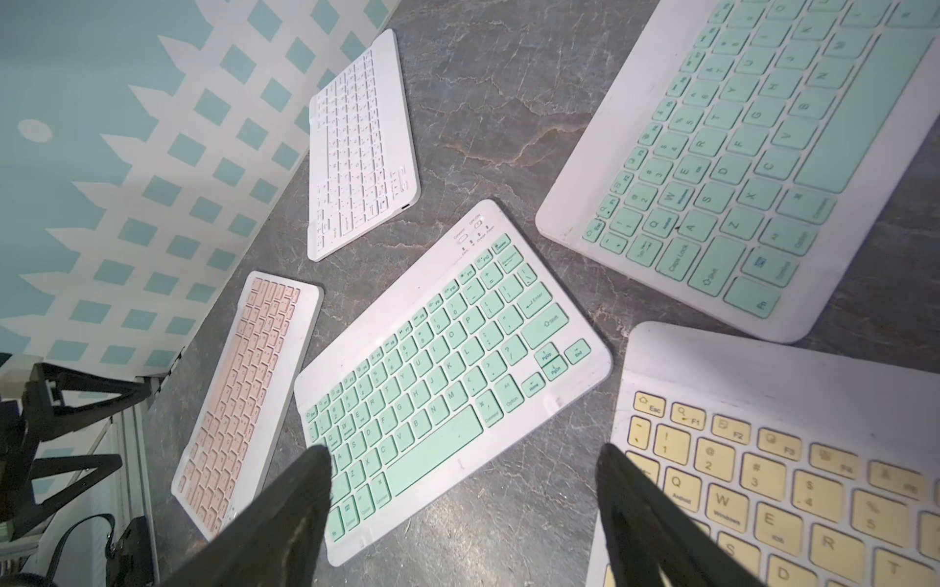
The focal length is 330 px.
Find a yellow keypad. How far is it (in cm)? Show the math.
Pixel: (778, 527)
Edge pixels: (772, 545), (785, 511)
Apparent size = sqrt((785 - 772)^2 + (545 - 511)^2) = 36 px
True size: about 1.5 cm
Distance = focal length * true size / apparent size = 330 * 1.5 / 36 = 13.8 cm
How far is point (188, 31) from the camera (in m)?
0.365
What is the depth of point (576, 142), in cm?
24.1
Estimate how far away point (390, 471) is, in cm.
24.1
